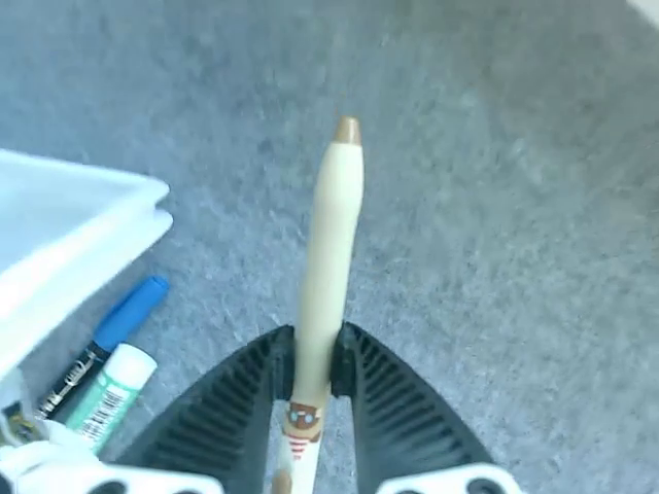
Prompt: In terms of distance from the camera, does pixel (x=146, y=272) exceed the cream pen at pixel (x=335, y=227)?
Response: Yes.

